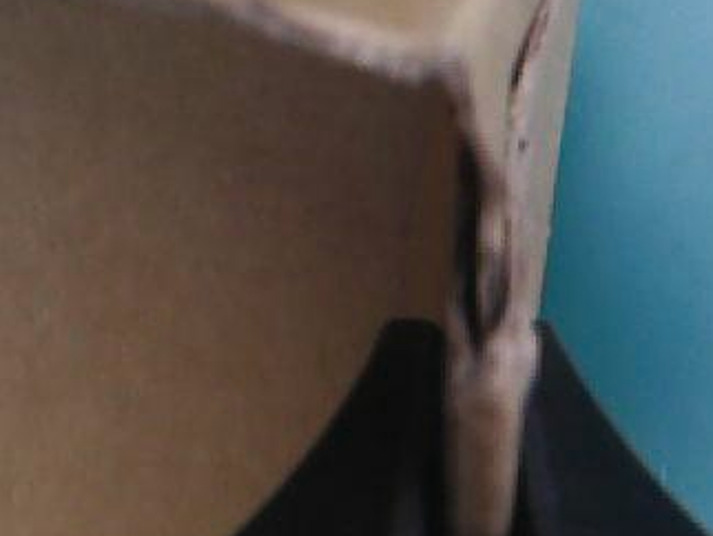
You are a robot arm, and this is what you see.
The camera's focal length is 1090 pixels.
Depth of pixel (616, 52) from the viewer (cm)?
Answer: 22.7 centimeters
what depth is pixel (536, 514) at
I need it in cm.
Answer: 8.4 centimeters
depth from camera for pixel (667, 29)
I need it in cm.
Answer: 22.4 centimeters
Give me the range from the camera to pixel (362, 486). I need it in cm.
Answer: 8.8 centimeters
